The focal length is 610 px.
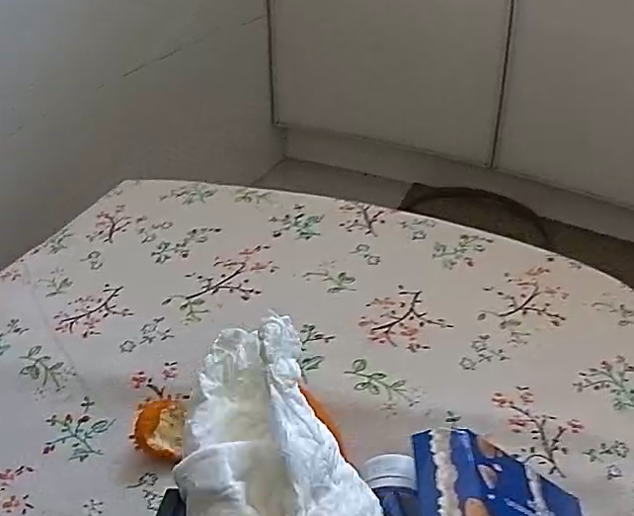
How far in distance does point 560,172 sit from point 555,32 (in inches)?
9.00

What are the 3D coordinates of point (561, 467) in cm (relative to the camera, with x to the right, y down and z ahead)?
(12.8, 10.4, 28.4)

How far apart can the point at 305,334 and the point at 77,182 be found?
458 mm

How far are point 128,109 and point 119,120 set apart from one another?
0.020m

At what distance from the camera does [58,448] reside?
0.295 m

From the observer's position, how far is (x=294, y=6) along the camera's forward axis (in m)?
0.958

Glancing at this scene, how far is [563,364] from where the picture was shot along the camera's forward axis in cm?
34.8

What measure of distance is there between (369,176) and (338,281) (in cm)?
73.1

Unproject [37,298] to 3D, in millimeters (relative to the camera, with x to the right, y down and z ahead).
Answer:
(-200, 24, 405)

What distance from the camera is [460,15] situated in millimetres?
851

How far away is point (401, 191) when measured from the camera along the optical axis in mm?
1062

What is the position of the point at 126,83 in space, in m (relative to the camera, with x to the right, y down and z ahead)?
(-0.236, -0.228, 0.727)

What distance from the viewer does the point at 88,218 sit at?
0.502 metres

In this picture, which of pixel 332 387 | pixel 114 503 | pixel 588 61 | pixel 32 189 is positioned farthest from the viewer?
pixel 588 61

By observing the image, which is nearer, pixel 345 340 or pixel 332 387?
pixel 332 387

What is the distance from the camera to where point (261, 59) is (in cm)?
100.7

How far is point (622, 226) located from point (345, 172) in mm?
503

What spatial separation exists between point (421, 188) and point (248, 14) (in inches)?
16.46

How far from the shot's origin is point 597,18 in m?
0.758

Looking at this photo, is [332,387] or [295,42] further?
[295,42]

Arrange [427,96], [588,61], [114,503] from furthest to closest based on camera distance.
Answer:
[427,96]
[588,61]
[114,503]

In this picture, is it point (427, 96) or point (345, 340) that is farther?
point (427, 96)

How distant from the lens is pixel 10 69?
0.556 metres
